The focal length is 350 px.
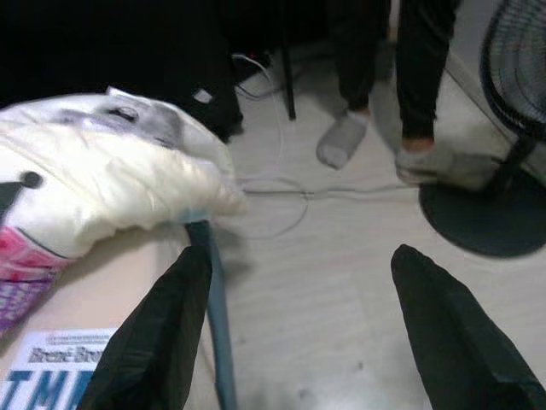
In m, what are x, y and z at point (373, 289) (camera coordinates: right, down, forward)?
(0.223, 0.197, 0.796)

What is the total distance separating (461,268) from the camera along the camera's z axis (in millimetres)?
804

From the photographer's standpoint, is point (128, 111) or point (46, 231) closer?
point (46, 231)

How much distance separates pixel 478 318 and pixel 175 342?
0.062 meters

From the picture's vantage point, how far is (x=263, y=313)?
2.596ft

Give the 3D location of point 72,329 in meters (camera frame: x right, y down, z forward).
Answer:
(-0.194, 0.120, 0.331)

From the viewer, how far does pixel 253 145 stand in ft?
3.571

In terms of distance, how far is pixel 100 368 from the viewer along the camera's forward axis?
0.063m

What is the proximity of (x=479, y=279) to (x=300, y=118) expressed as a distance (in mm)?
687

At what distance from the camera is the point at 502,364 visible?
63 millimetres

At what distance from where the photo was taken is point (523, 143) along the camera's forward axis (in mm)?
722

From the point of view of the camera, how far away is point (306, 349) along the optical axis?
2.403ft

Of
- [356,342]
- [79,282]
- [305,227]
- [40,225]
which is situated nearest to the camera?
[40,225]

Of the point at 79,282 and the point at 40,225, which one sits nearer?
the point at 40,225

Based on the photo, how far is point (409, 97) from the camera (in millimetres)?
837

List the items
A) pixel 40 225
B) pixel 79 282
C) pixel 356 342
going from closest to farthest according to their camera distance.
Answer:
pixel 40 225
pixel 79 282
pixel 356 342

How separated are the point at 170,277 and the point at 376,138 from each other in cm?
104.9

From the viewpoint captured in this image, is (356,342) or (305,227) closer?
(356,342)

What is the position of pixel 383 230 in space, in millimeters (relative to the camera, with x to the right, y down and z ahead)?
(271, 69, 878)

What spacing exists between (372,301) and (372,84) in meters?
0.579

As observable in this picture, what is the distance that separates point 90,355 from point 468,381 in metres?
0.323

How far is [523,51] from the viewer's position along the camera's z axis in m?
0.550

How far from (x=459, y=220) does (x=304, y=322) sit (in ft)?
1.494
